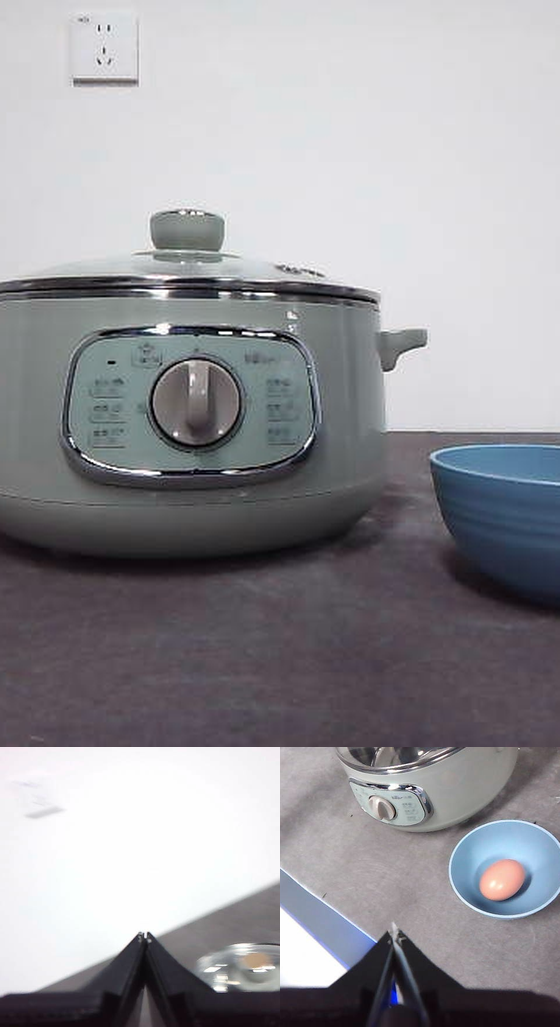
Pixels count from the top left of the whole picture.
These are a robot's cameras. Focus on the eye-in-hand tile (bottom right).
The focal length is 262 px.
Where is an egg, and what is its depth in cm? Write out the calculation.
Pixel: (501, 878)
Endpoints: (483, 896), (520, 864)
Span in pixels = sqrt((520 - 483)^2 + (896 - 864)^2) = 49 px
Actual span ≈ 5.7 cm
Depth = focal length * actual span / span in pixels = 262 * 5.7 / 49 = 30.5 cm
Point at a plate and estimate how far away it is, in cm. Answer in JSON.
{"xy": [466, 883], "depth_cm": 33.3}
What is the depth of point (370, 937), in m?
0.376
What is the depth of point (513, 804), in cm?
38.3
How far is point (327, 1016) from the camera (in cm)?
5.3
